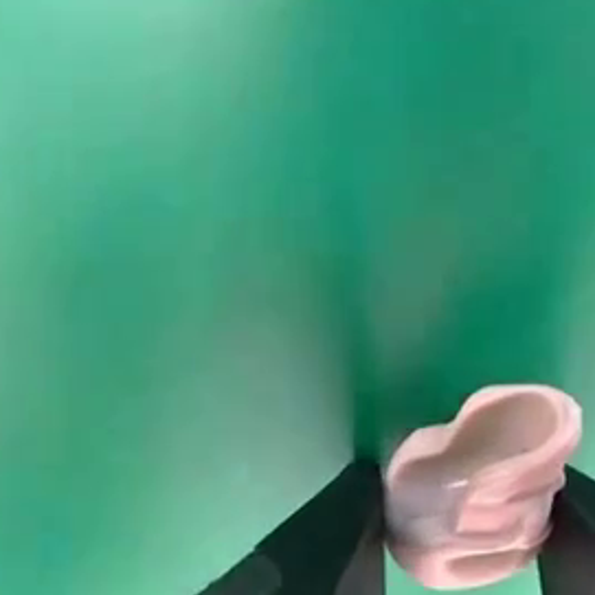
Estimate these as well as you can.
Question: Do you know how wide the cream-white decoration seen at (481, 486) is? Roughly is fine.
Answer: approx. 2 centimeters

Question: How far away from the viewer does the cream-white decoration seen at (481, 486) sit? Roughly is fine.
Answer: approx. 9 centimeters

